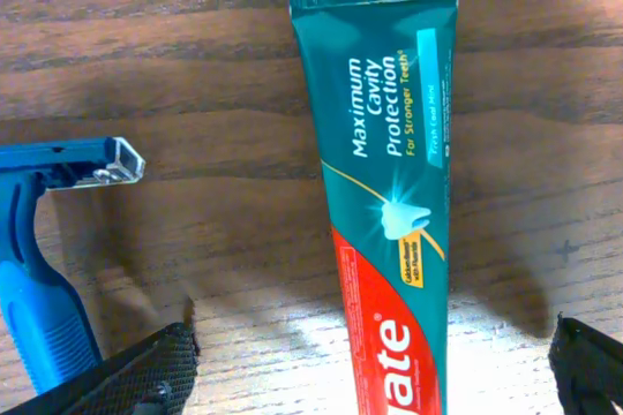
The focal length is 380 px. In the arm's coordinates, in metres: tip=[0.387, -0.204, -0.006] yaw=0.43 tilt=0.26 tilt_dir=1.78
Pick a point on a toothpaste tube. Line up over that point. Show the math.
Toothpaste tube: pixel (375, 42)
Where the gripper would land: (362, 341)
Offset right in the image ≈ 0.001 m
Offset up in the image ≈ 0.069 m
Image right, in the arm's axes = (cos(yaw), sin(yaw)) = (cos(0.43), sin(0.43)) = (0.909, 0.417)
Image up, in the arm's axes = (-sin(yaw), cos(yaw)) = (-0.417, 0.909)
Move = offset right × image right + offset up × image up = 0.001 × (0.909, 0.417) + 0.069 × (-0.417, 0.909) = (-0.028, 0.063) m
New position = tip + move = (0.387, -0.204) + (-0.028, 0.063) = (0.359, -0.141) m
Length of the move = √((-0.028)² + 0.063²) = 0.069 m
Lined up already (within 0.02 m)? 0.069 ≥ 0.02, so no
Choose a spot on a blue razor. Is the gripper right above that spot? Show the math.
Blue razor: pixel (95, 161)
Where the gripper would land: (362, 341)
Offset right in the image ≈ -0.055 m
Offset up in the image ≈ 0.046 m
Image right, in the arm's axes = (cos(yaw), sin(yaw)) = (cos(0.43), sin(0.43)) = (0.909, 0.417)
Image up, in the arm's axes = (-sin(yaw), cos(yaw)) = (-0.417, 0.909)
Move = offset right × image right + offset up × image up = -0.055 × (0.909, 0.417) + 0.046 × (-0.417, 0.909) = (-0.069, 0.019) m
New position = tip + move = (0.387, -0.204) + (-0.069, 0.019) = (0.318, -0.185) m
Length of the move = √((-0.069)² + 0.019²) = 0.072 m
Lined up (within 0.02 m)? 0.072 ≥ 0.02, so no
